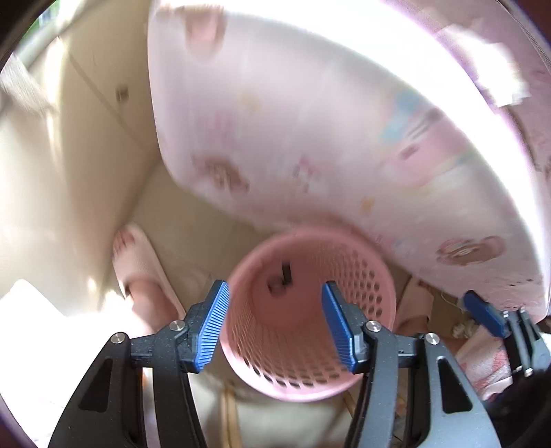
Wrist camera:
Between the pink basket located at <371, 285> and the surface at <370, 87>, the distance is 29.3 cm.
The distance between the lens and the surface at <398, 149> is 8.3 cm.
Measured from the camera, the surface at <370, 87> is 6.0 cm away.
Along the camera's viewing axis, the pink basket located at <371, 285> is 29.2 cm out.
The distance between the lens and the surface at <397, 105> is 6.1 cm.
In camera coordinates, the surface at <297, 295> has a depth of 45.0 cm.
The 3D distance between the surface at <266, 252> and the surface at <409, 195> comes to 16.7 cm.
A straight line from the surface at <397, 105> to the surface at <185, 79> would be 11.0 cm long.
